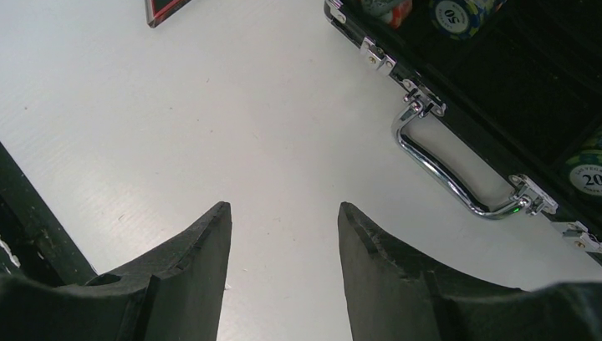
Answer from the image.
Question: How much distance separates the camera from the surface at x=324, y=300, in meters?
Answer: Roughly 0.265m.

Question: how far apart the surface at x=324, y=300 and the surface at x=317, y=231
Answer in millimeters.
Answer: Roughly 50mm.

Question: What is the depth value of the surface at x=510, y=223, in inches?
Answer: About 10.7in from the camera.

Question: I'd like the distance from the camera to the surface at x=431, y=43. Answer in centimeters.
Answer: Maybe 27.4cm.

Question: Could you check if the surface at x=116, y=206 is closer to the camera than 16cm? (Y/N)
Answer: N

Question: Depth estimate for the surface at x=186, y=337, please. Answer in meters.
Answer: Its depth is about 0.081m.

